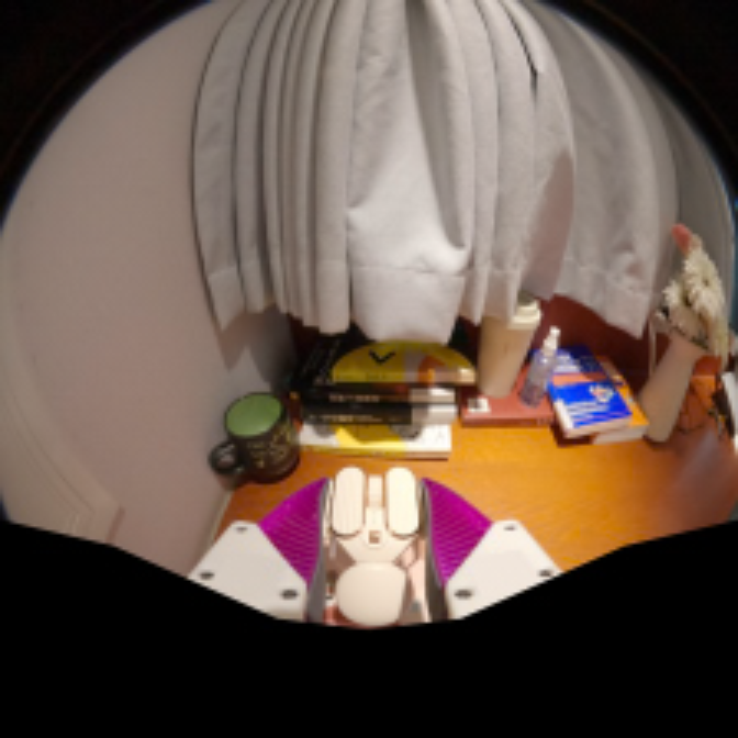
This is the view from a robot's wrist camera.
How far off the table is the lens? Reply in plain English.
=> The camera is 332 mm above the table.
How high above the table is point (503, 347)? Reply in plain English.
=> Relative to the table, the height of point (503, 347) is 125 mm.
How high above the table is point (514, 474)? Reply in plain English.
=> Point (514, 474) is 0 mm above the table.
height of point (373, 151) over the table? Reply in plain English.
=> Relative to the table, the height of point (373, 151) is 369 mm.
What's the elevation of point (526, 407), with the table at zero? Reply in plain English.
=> Point (526, 407) is 26 mm above the table.
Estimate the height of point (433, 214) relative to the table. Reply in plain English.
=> Relative to the table, the height of point (433, 214) is 306 mm.
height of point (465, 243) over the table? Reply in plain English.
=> Relative to the table, the height of point (465, 243) is 283 mm.
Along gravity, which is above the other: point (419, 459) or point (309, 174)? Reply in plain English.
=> Of point (419, 459) and point (309, 174), point (309, 174) is higher.
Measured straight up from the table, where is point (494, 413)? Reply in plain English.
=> Point (494, 413) is 24 mm above the table.
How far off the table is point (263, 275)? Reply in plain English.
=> Relative to the table, the height of point (263, 275) is 238 mm.
